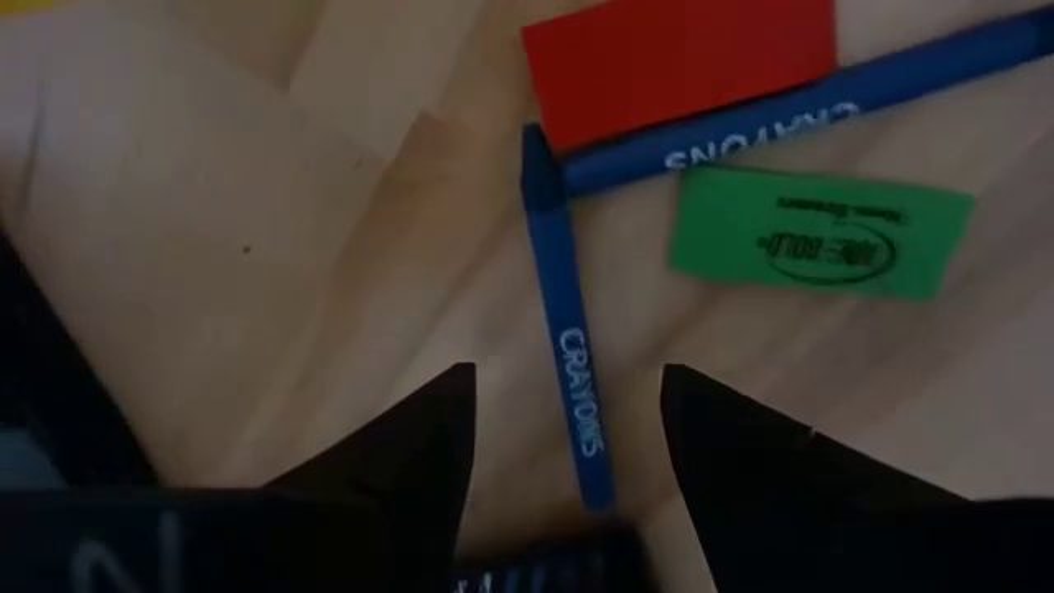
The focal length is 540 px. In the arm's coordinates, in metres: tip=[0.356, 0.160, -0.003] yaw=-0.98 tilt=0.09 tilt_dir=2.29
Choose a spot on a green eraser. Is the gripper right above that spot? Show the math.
Green eraser: at (819, 236)
Where the gripper would land: (579, 387)
Error right in the picture ≈ 0.042 m
Error up in the picture ≈ 0.033 m
Picture right, in the arm's axes = (cos(yaw), sin(yaw)) = (cos(-0.98), sin(-0.98)) = (0.557, -0.830)
Picture up, in the arm's axes = (-sin(yaw), cos(yaw)) = (0.830, 0.557)
Move = error right · picture right + error up · picture up = 0.042 · (0.557, -0.830) + 0.033 · (0.830, 0.557) = (0.051, -0.016) m
New position = tip + move = (0.356, 0.160) + (0.051, -0.016) = (0.407, 0.144) m
Distance to move = √(0.051² + (-0.016)²) = 0.053 m
Lined up (within 0.02 m)? 0.053 ≥ 0.02, so no
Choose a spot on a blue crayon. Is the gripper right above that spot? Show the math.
Blue crayon: at (562, 330)
Where the gripper would land: (579, 387)
Error right in the picture ≈ -0.003 m
Error up in the picture ≈ 0.013 m
Picture right, in the arm's axes = (cos(yaw), sin(yaw)) = (cos(-0.98), sin(-0.98)) = (0.557, -0.830)
Picture up, in the arm's axes = (-sin(yaw), cos(yaw)) = (0.830, 0.557)
Move = error right · picture right + error up · picture up = -0.003 · (0.557, -0.830) + 0.013 · (0.830, 0.557) = (0.009, 0.010) m
New position = tip + move = (0.356, 0.160) + (0.009, 0.010) = (0.365, 0.170) m
Distance to move = √(0.009² + 0.010²) = 0.013 m
Lined up (within 0.02 m)? 0.013 < 0.02, so yes
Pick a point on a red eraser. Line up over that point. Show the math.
Red eraser: at (679, 61)
Where the gripper would land: (579, 387)
Error right in the picture ≈ 0.014 m
Error up in the picture ≈ 0.063 m
Picture right, in the arm's axes = (cos(yaw), sin(yaw)) = (cos(-0.98), sin(-0.98)) = (0.557, -0.830)
Picture up, in the arm's axes = (-sin(yaw), cos(yaw)) = (0.830, 0.557)
Move = error right · picture right + error up · picture up = 0.014 · (0.557, -0.830) + 0.063 · (0.830, 0.557) = (0.060, 0.023) m
New position = tip + move = (0.356, 0.160) + (0.060, 0.023) = (0.416, 0.183) m
Distance to move = √(0.060² + 0.023²) = 0.064 m
Lined up to begin with (within 0.02 m)? 0.064 ≥ 0.02, so no
